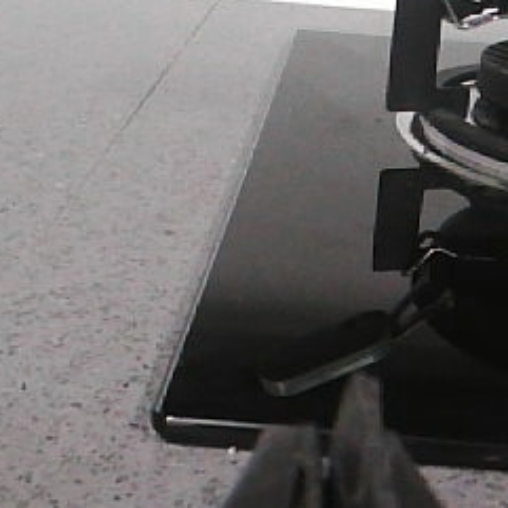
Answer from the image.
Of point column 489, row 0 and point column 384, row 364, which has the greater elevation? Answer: point column 489, row 0
